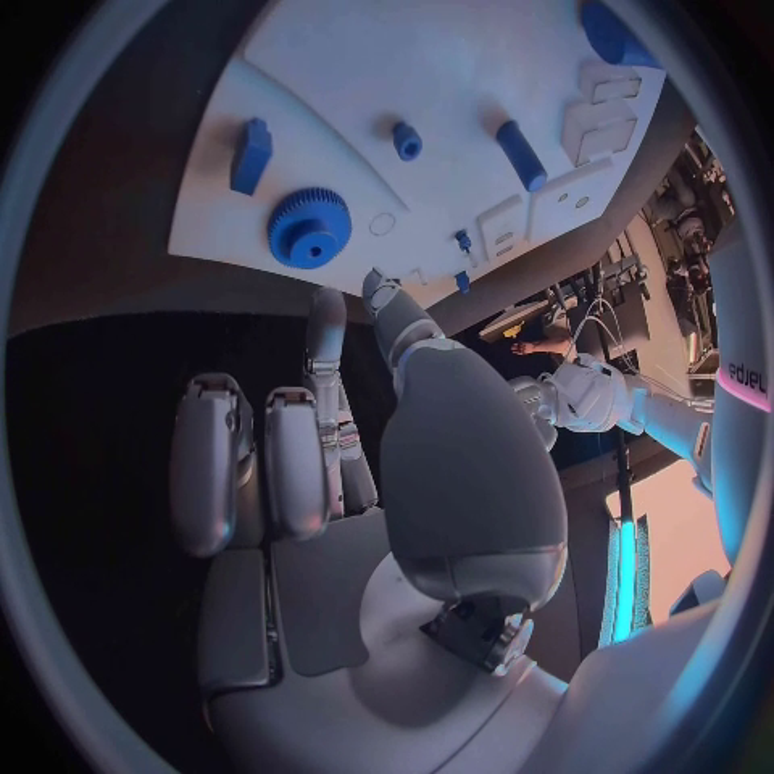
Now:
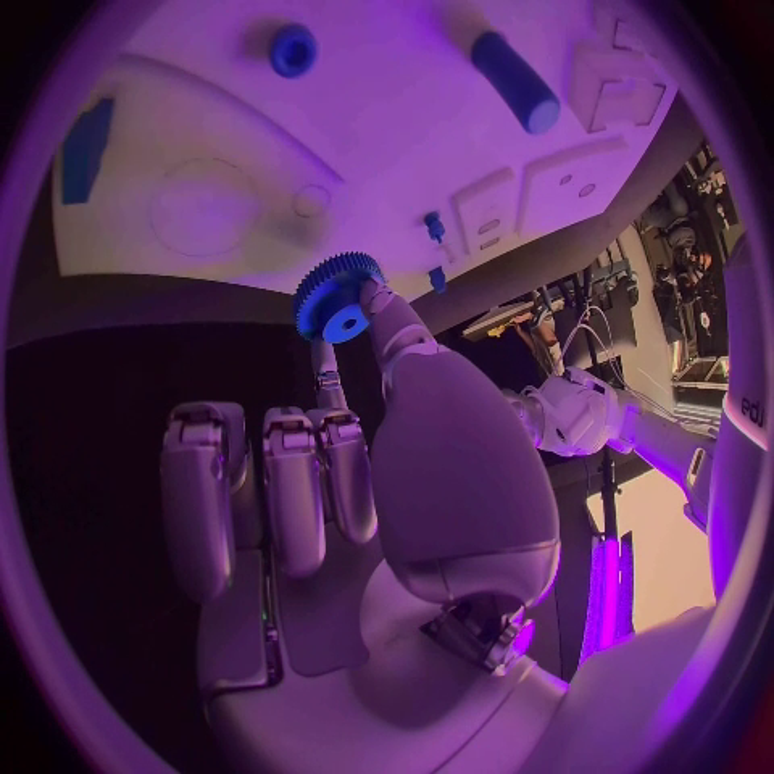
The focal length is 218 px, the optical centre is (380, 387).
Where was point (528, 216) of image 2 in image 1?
[535, 228]
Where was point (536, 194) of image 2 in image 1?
[540, 211]
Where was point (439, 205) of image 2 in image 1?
[467, 224]
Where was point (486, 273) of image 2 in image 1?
[502, 275]
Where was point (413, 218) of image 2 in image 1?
[447, 235]
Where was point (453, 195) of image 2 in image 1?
[478, 217]
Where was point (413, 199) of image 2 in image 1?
[449, 222]
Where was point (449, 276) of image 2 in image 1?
[471, 278]
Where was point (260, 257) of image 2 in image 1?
[337, 262]
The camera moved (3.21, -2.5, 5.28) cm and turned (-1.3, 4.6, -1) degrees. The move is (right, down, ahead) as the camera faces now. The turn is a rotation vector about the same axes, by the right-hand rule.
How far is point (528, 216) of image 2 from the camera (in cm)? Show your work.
Same point in image 1: (535, 228)
Lens distortion: too large to triangulate
Depth: about 16.8 cm
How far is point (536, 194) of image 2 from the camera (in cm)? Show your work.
Same point in image 1: (540, 211)
Lens distortion: too large to triangulate
Depth: about 13.3 cm
